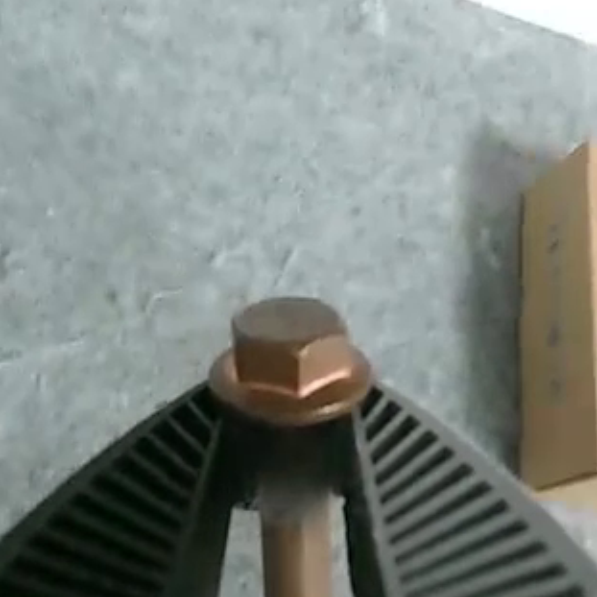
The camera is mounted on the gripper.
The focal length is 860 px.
the copper-coloured bolt width - 1.9 centimetres
